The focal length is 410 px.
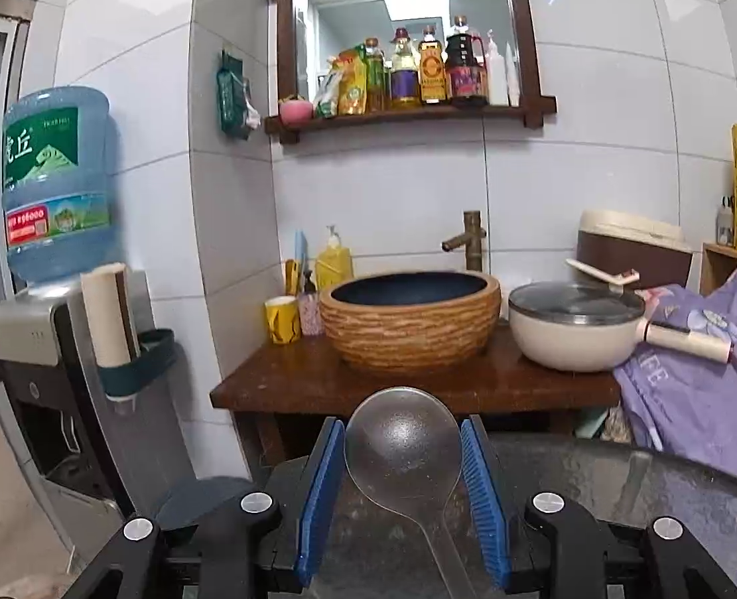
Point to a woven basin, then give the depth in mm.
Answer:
[410, 320], 690 mm

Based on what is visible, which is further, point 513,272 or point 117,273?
point 513,272

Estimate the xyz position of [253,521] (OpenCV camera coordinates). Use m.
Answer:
(-0.024, 0.043, 0.070)

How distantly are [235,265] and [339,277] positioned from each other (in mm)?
284

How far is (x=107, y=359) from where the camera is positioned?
613mm

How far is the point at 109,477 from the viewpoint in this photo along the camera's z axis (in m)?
0.638

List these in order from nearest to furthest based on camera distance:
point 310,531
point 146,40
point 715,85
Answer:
point 310,531
point 146,40
point 715,85

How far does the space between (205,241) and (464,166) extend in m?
0.668

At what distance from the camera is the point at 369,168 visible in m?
1.061

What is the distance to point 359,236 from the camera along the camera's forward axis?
1.108 metres

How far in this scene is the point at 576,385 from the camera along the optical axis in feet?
2.115

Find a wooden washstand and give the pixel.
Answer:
[383, 391]

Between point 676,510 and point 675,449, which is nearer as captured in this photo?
point 676,510

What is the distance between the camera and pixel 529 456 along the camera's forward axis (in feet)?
1.567

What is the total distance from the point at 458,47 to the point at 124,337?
37.74 inches

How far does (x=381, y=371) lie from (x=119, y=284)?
0.505 m

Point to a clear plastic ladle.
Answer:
(402, 450)

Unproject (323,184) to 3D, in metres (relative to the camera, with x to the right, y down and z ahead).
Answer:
(-0.127, -0.316, 1.093)

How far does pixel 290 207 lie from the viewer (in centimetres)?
112.4

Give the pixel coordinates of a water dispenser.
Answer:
(54, 300)

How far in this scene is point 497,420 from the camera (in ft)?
2.325

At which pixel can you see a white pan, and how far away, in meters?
(578, 327), 0.623 meters
